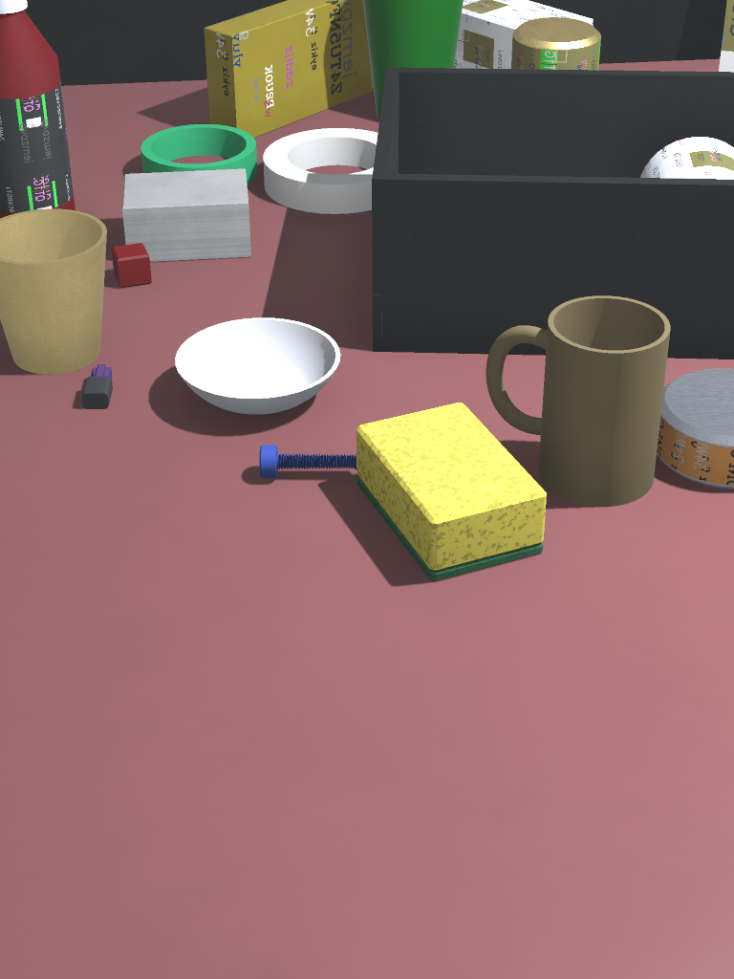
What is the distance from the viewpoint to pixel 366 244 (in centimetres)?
119.2

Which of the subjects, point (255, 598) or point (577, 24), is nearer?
point (255, 598)

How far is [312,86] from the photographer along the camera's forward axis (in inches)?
54.81

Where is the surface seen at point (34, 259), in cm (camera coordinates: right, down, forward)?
(-21.6, -14.9, 105.4)

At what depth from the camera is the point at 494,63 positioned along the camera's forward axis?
139.3 centimetres

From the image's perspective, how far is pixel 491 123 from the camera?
1165mm

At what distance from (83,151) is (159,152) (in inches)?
2.94

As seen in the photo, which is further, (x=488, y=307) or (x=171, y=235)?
(x=171, y=235)

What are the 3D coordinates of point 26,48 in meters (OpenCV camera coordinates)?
(-0.242, -0.313, 1.150)

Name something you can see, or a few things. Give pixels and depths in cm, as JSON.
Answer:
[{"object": "cube", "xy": [131, 265], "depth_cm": 112.7}, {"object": "bolt", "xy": [295, 461], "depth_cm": 92.8}]

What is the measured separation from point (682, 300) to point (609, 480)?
0.183 meters

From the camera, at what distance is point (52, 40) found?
1.583m

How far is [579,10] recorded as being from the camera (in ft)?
5.314

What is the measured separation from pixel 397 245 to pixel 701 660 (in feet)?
1.156

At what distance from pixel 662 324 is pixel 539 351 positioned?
17.4 cm

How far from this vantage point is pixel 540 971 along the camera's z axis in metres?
0.640

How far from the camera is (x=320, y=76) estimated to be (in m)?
1.395

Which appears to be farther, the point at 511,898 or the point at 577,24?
the point at 577,24
